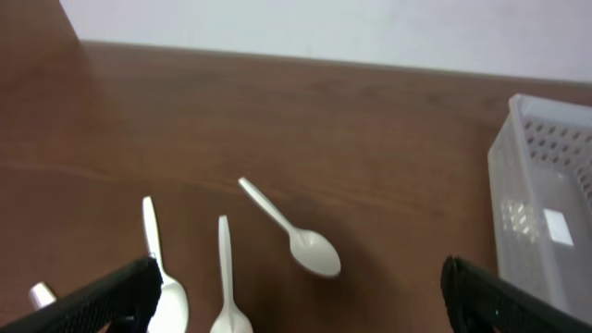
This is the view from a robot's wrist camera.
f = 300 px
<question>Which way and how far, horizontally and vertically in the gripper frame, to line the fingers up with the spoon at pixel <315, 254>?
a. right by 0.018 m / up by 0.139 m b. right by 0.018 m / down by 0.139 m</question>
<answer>b</answer>
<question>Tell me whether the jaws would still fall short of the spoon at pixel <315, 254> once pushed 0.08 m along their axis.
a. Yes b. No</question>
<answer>a</answer>
